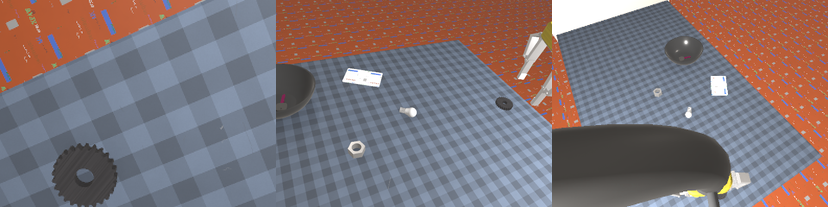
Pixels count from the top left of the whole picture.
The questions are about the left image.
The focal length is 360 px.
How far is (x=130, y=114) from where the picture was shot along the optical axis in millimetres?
220

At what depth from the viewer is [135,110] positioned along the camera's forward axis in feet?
0.720

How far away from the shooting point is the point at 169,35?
0.688 feet

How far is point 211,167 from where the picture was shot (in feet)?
0.740

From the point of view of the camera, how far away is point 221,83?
21.5cm

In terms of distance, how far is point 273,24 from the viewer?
0.679ft
